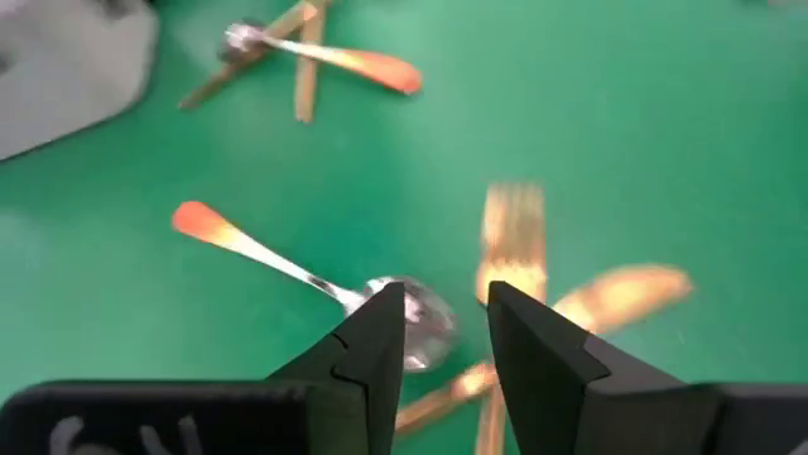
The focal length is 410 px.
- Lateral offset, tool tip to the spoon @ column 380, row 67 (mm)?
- 28 millimetres left
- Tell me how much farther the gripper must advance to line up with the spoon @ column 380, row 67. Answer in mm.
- 156 millimetres
